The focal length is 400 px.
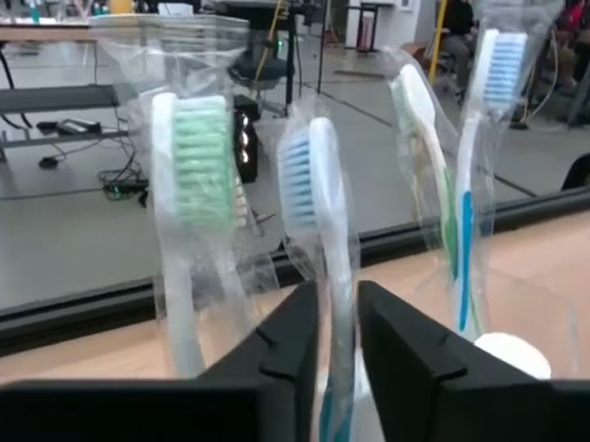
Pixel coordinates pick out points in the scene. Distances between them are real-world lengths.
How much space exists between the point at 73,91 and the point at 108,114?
48.3 cm

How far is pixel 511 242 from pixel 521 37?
26.0 cm

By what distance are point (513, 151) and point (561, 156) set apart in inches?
14.58

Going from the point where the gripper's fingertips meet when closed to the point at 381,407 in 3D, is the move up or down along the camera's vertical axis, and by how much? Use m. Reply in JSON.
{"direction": "down", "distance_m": 0.020}

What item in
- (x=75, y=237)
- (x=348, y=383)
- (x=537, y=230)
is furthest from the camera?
(x=75, y=237)

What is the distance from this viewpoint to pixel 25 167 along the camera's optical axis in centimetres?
251.8

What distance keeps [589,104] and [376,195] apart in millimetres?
2936

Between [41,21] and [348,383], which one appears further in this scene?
[41,21]

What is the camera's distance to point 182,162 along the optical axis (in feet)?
0.266

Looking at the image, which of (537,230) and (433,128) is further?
(537,230)

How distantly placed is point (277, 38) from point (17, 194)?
1876mm

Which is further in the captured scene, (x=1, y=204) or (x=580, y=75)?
(x=580, y=75)

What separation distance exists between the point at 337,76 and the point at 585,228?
17.017 feet

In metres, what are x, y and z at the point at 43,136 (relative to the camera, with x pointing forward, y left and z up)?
(2.421, 1.530, 0.513)

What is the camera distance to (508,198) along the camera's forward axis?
246.2cm

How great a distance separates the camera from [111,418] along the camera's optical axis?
1.43 inches

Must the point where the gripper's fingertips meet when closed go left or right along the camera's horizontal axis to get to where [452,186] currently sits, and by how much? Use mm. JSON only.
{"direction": "right", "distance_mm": 59}

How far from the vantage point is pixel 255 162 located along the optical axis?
8.101ft

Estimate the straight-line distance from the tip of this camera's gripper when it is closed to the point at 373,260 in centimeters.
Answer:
21.9

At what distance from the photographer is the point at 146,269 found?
1697 mm

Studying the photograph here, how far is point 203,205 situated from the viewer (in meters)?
0.084

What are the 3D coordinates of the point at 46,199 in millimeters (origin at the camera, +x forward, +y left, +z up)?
(2186, 1369, 119)

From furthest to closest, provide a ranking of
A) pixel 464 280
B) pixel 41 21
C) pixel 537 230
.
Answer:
pixel 41 21 > pixel 537 230 > pixel 464 280

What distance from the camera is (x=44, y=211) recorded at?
2081mm

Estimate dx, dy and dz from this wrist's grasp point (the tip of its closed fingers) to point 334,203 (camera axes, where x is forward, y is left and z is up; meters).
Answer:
(-0.009, 0.001, 0.025)

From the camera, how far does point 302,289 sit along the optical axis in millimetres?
99

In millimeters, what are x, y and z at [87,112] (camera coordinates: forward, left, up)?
(2567, 1335, 701)
